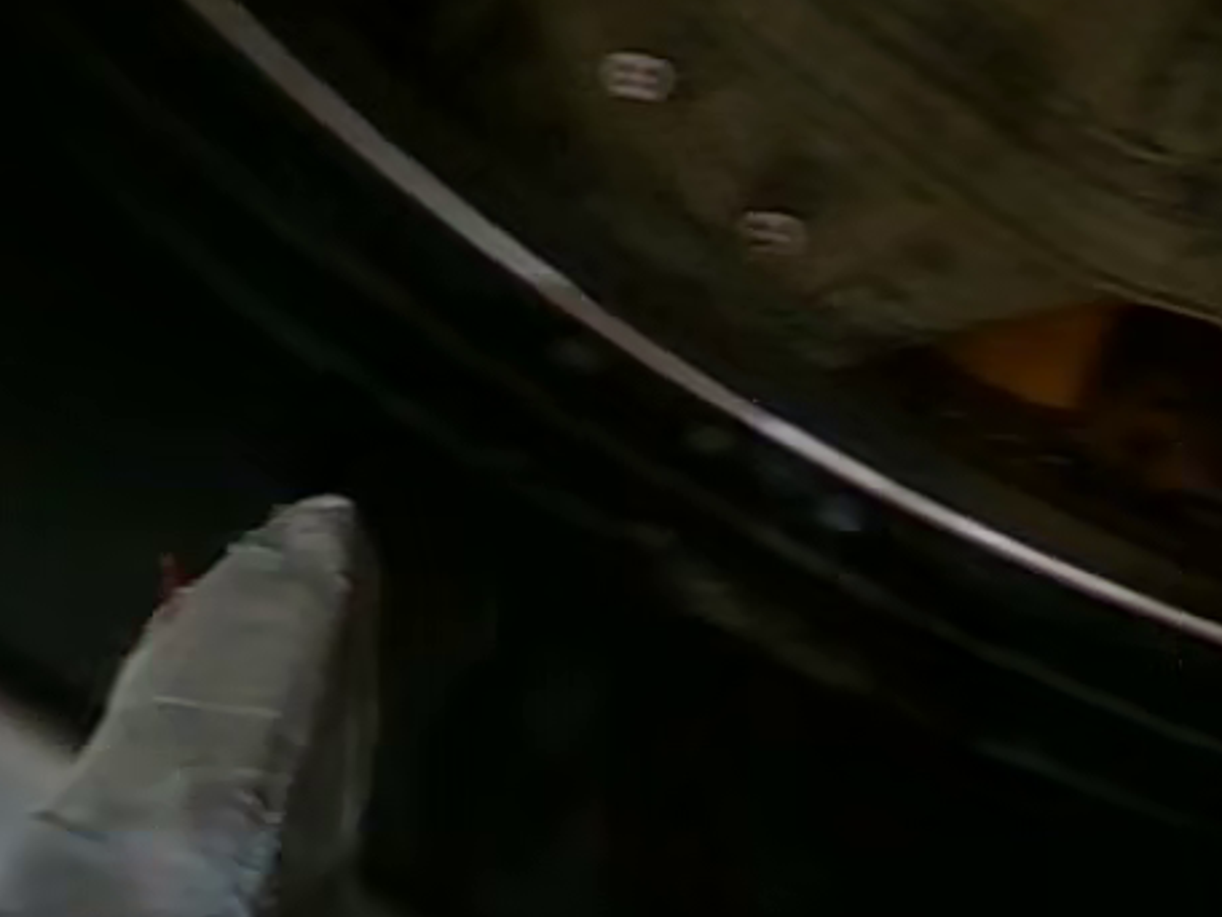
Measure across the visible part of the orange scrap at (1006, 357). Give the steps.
Real span ≈ 2.5 cm
Endpoints: (944, 357), (1100, 357)
Span in pixels = 1100 - 944 = 156 px
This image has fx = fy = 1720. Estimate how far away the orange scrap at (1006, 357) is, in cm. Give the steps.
Depth = focal length · real span / span in pixels = 1720 · 2.5 / 156 = 27.6 cm
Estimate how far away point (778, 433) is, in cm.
25.7
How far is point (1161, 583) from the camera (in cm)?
24.6
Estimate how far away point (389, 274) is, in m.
0.251
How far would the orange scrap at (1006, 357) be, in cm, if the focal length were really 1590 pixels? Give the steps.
Depth = focal length · real span / span in pixels = 1590 · 2.5 / 156 = 25.5 cm
